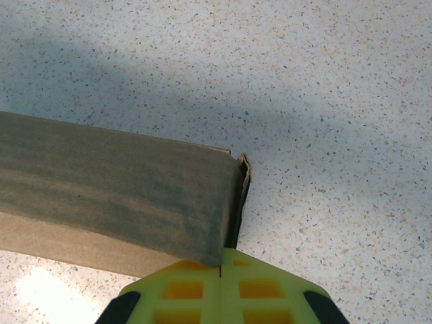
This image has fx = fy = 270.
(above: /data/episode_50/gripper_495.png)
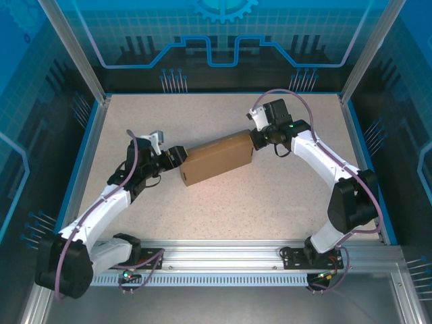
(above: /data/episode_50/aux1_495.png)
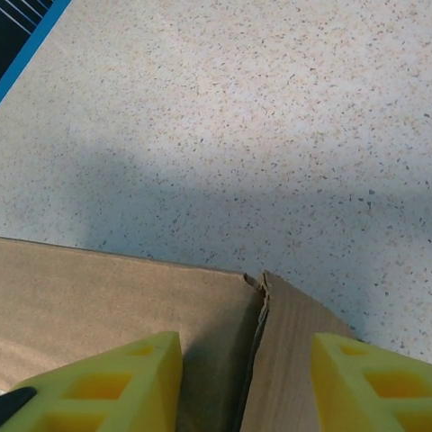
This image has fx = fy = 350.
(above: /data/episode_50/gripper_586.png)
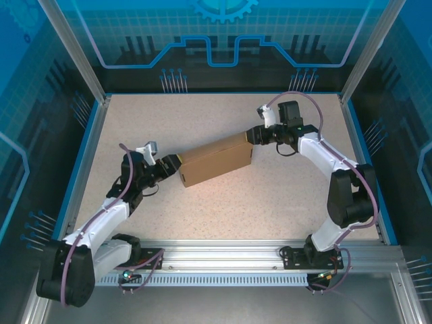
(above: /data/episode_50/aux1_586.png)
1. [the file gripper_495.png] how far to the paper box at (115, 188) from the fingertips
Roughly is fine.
About 2 inches from the paper box at (115, 188).
